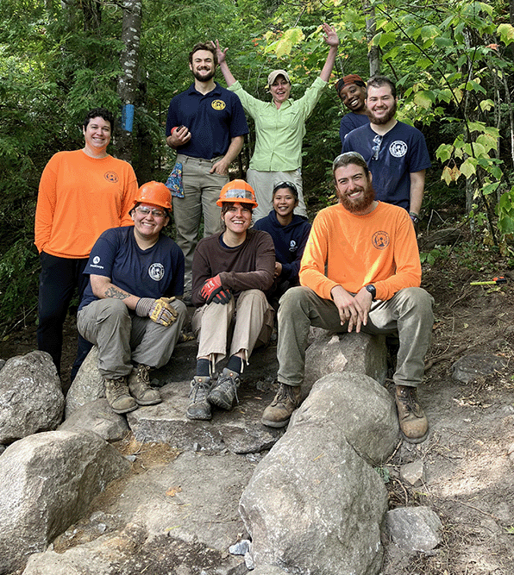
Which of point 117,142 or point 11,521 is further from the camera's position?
point 117,142

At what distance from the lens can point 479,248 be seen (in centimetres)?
674

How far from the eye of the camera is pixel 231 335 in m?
4.52

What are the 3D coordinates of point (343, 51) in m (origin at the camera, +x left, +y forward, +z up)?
(-1.32, 8.19, 3.59)

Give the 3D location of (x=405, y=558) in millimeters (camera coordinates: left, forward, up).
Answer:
(-776, 2854, -1413)

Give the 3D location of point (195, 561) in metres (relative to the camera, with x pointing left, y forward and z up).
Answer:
(0.33, 2.91, -1.47)

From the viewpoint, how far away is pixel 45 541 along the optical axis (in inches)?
121

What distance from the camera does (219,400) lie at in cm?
418

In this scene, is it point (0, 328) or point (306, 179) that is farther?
point (306, 179)

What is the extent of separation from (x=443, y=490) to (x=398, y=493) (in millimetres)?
264

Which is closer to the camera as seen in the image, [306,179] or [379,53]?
[379,53]

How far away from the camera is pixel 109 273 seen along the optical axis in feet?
15.5

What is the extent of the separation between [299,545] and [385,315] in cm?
180

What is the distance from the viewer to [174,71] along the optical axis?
7.49 m

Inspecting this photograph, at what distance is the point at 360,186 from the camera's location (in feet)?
13.3

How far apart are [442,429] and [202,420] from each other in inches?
69.0

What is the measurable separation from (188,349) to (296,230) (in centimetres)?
163

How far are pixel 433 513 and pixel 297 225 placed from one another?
315 centimetres

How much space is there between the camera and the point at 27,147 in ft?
17.7

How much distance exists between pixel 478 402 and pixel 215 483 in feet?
6.40

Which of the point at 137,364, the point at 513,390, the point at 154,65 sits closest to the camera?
the point at 513,390

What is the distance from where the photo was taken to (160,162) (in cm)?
763

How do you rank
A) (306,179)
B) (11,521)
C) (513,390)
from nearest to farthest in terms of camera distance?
(11,521) < (513,390) < (306,179)
